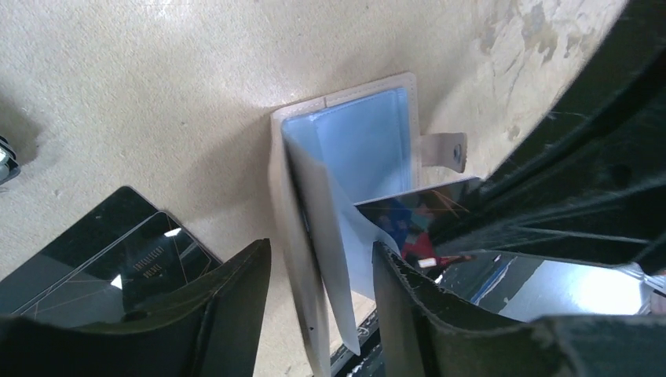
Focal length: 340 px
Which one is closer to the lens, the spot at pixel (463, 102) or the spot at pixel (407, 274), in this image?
spot at pixel (407, 274)
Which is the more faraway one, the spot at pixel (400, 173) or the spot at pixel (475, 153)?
spot at pixel (475, 153)
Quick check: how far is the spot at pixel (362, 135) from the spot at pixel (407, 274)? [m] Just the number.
0.106
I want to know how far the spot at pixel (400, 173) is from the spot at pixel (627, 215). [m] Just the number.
0.114
